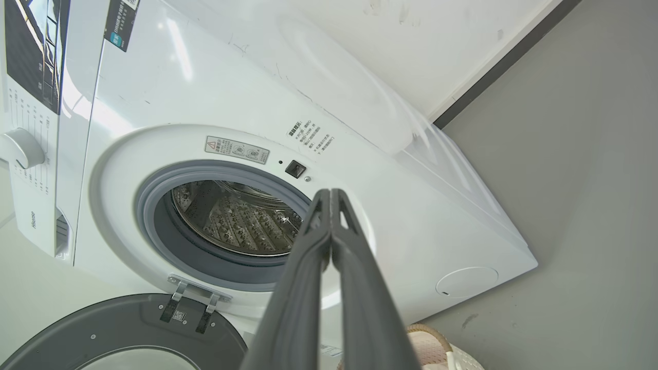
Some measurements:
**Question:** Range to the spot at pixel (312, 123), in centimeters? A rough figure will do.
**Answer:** About 28 centimeters

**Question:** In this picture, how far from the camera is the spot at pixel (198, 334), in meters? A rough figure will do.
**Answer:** About 0.51 meters

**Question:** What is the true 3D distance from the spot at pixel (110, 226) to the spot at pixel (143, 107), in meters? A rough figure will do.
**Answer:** About 0.29 meters

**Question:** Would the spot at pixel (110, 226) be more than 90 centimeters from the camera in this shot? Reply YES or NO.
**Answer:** NO

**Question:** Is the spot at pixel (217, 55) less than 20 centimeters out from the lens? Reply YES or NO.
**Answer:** NO

